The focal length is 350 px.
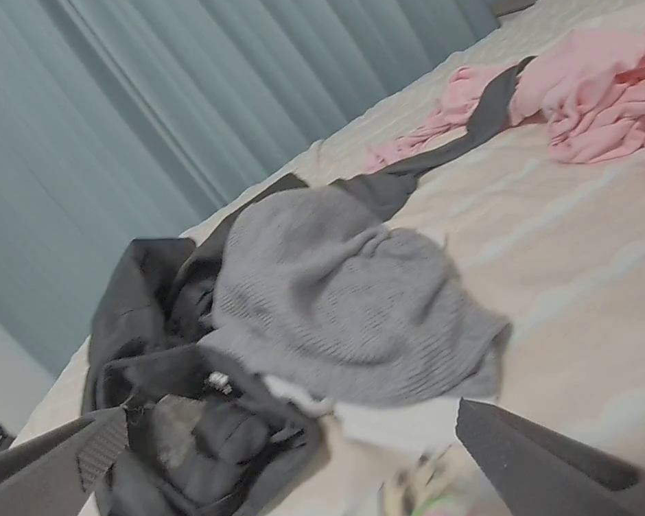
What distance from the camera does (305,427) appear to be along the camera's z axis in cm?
19.2

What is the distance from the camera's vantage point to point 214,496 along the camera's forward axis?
0.584 feet

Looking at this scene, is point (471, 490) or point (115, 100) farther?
point (115, 100)

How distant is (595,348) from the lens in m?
0.150

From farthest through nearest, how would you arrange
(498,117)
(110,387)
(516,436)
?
(498,117) → (110,387) → (516,436)

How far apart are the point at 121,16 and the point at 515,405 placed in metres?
1.523

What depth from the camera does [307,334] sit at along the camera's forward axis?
197mm

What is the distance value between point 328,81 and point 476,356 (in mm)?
1236

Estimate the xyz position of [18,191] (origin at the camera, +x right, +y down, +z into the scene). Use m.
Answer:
(-1.416, -0.295, 1.285)

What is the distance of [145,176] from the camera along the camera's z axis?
130.8 cm

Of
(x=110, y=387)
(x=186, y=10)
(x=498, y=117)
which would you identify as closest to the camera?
(x=110, y=387)

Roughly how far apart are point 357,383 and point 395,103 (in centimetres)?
79.2

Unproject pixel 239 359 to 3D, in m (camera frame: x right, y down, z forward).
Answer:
(-0.050, 0.062, 0.210)

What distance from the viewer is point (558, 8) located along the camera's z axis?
620 mm

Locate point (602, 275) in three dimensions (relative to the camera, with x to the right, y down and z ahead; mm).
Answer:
(160, 12, 176)

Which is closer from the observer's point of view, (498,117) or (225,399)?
(225,399)

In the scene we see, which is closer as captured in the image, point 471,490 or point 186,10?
point 471,490

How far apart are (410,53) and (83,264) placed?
1.702m

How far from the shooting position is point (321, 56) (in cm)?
115.3

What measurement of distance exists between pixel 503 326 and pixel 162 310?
261mm

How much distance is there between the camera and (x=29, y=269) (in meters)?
1.479

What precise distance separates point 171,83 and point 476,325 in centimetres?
134.5

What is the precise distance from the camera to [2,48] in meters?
0.977
